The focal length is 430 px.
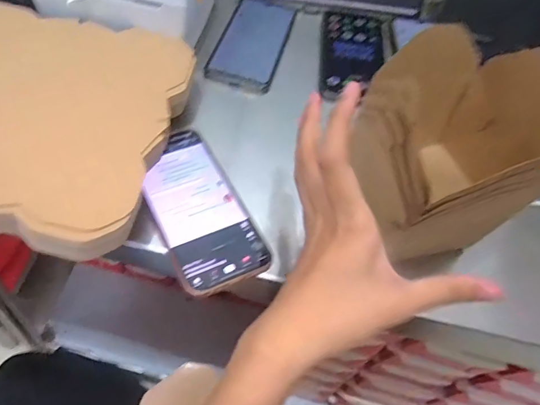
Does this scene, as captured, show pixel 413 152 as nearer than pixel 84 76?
Yes

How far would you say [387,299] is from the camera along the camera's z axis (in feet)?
0.849

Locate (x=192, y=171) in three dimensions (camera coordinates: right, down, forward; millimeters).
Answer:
(-72, -29, 391)

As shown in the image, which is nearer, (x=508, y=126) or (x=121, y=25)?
(x=508, y=126)

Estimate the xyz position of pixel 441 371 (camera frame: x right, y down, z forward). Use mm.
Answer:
(241, 243, 654)

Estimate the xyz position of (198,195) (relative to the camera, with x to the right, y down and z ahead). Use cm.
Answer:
(-6.4, -0.7, 37.9)

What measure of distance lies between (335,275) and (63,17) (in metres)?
0.390

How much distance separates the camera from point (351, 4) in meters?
0.618

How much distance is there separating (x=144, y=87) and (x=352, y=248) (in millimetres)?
270

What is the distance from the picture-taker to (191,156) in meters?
0.398

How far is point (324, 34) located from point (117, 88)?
0.937 ft

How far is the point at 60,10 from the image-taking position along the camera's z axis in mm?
426

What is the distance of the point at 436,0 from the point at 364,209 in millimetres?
476

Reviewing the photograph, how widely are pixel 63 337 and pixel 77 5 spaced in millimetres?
736

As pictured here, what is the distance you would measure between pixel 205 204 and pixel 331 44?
0.299 meters

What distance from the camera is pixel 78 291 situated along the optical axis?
911 millimetres

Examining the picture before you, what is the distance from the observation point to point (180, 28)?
42.9 cm

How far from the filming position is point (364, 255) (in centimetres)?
26.3

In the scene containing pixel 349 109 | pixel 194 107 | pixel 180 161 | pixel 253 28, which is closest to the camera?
pixel 349 109

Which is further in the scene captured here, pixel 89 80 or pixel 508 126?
pixel 89 80

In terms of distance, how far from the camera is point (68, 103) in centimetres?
39.5

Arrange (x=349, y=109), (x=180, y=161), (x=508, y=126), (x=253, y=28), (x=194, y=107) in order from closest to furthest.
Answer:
(x=349, y=109) → (x=508, y=126) → (x=180, y=161) → (x=194, y=107) → (x=253, y=28)

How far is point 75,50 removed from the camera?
0.422 metres
